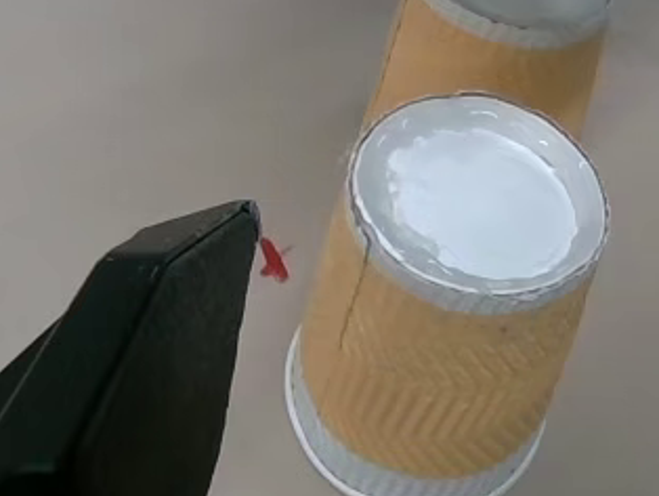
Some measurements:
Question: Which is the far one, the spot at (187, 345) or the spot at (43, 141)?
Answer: The spot at (43, 141) is further away.

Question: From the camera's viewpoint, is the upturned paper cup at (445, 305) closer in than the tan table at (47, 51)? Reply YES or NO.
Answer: YES

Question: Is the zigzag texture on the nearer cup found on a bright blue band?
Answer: No, the zigzag texture is on an orange-tan band.

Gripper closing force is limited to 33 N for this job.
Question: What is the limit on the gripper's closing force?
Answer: 33 N

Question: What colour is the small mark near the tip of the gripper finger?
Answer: Red

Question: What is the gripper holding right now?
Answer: Nothing visible

